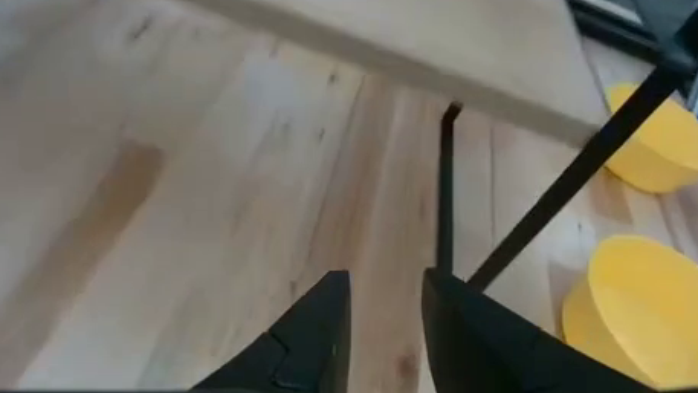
the depth at the point at (526, 156)?
(A) 0.633 meters
(B) 0.429 meters
(C) 0.934 meters
(D) 1.377 meters
=> B
Depth estimate for the point at (95, 84), please.
(A) 0.153 meters
(B) 0.331 meters
=> B
Tell me by how much the point at (284, 205) is farther from the camera than the point at (17, 291).
(A) 0.039 meters
(B) 0.182 meters
(C) 0.084 meters
(D) 0.018 meters
=> C
How far does the point at (240, 86) lie from the point of view of this shot?
(A) 0.181 meters
(B) 0.776 meters
(C) 0.375 meters
(D) 0.087 meters
=> C
